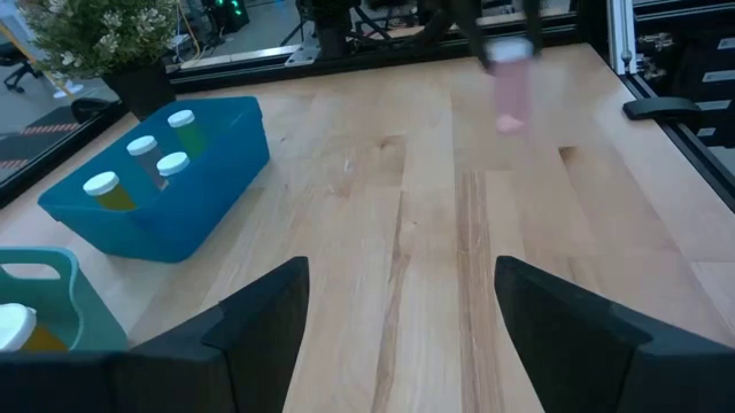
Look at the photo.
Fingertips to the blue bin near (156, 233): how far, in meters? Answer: The fingertips are 0.249 meters from the blue bin near (156, 233).
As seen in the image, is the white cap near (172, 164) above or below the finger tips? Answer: The white cap near (172, 164) appears above the finger tips in the image.
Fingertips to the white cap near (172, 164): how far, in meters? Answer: The fingertips are 0.279 meters from the white cap near (172, 164).
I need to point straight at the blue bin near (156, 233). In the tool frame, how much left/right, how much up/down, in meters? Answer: In the gripper frame, pointing the fingers straight at the blue bin near (156, 233) calls for a shift of 0.176 meters to the left and 0.059 meters down.
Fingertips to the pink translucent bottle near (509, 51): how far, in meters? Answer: The fingertips are 0.197 meters from the pink translucent bottle near (509, 51).
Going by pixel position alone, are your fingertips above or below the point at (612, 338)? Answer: The fingertips appear above the point at (612, 338) in the photo.
